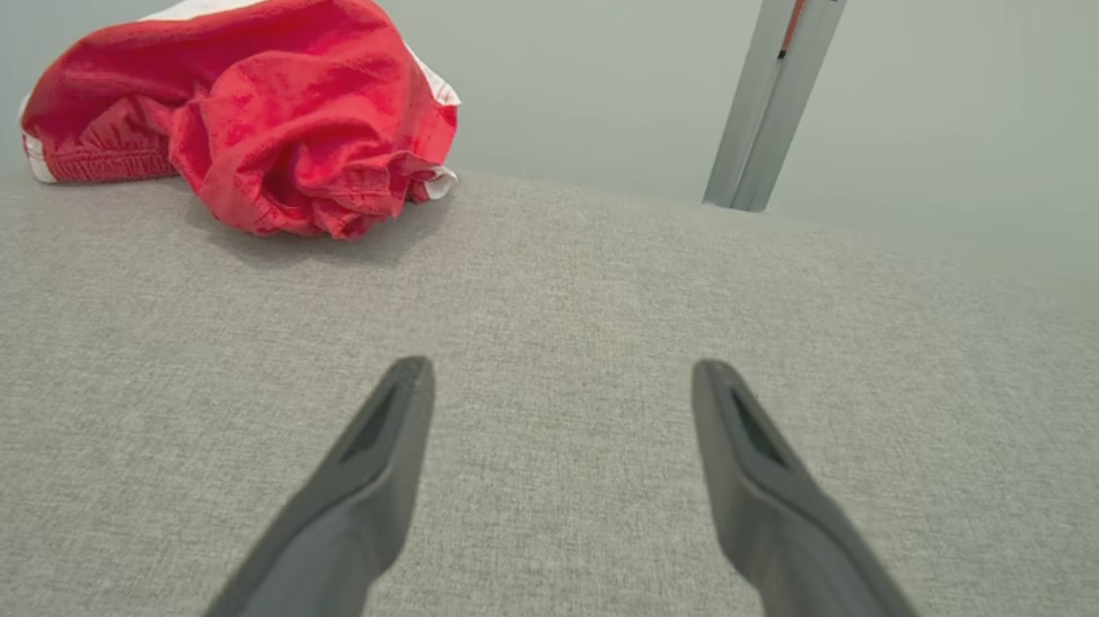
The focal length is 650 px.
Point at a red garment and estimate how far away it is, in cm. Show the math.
Pixel: (259, 90)
Opposite edges: (31, 93), (455, 122)
Size in the image = √((455 − 31)² + (122 − 93)²) = 425 px
Real size ≈ 21.5 cm
Depth = focal length × real size ÷ size in the image = 650 × 21.5 ÷ 425 = 32.9 cm
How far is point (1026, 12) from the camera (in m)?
0.611
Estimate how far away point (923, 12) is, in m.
0.618
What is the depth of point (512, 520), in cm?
20.9
